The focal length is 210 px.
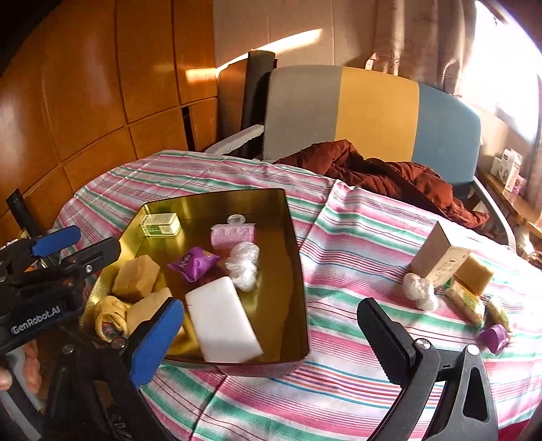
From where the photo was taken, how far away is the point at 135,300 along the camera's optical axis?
0.230 metres

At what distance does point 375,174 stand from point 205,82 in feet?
4.069

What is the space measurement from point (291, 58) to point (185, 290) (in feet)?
4.258

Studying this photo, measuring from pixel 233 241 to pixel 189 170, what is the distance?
39.4 cm

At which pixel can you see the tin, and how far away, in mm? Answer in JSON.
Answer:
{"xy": [298, 271], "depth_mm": 237}

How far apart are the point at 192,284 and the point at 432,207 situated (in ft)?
1.895

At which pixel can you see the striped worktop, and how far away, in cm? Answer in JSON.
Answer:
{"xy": [339, 339], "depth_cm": 20.7}

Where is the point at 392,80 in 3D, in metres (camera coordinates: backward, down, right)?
(-0.619, -0.709, 0.553)

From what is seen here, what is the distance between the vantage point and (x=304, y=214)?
14.87 inches

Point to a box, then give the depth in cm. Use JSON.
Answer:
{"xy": [437, 254], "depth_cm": 21.1}

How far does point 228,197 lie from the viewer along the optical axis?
0.359 m

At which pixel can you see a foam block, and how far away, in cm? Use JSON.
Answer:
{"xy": [220, 319], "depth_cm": 20.1}

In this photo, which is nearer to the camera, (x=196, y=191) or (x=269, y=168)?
(x=196, y=191)

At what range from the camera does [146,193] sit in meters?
0.492

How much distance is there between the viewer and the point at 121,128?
0.699 m

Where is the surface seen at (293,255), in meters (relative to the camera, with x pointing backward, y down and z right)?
(-0.274, 0.024, 0.031)

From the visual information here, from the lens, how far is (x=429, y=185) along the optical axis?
458 mm

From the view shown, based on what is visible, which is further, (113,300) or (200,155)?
(200,155)

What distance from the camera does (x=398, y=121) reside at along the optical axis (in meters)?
0.692

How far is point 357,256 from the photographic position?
30.1 cm

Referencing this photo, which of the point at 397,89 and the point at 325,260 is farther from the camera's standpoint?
the point at 397,89
